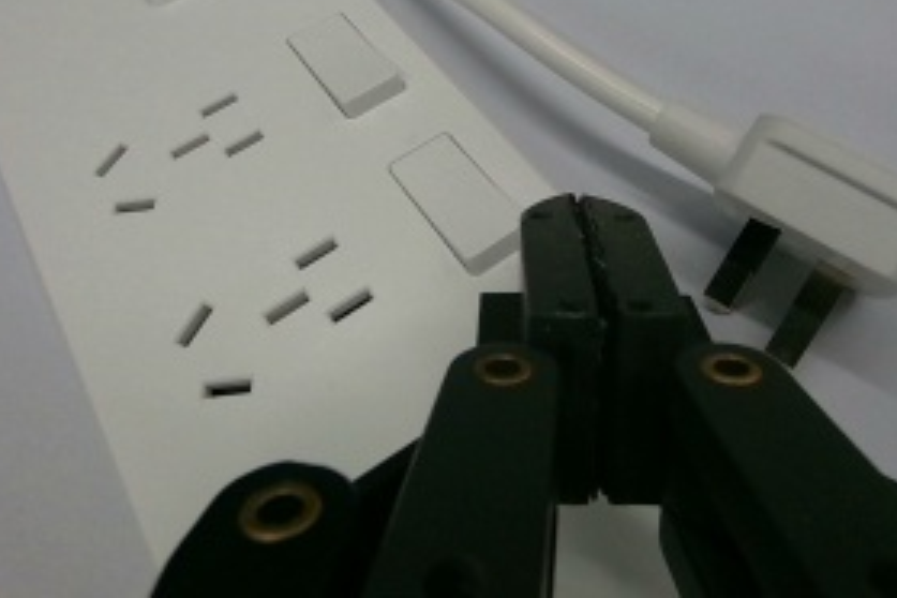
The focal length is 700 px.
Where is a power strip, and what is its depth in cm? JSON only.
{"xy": [274, 191], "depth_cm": 13.2}
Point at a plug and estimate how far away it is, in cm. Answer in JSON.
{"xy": [818, 200], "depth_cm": 11.5}
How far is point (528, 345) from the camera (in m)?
0.077
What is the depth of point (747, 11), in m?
0.186
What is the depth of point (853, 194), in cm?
11.4
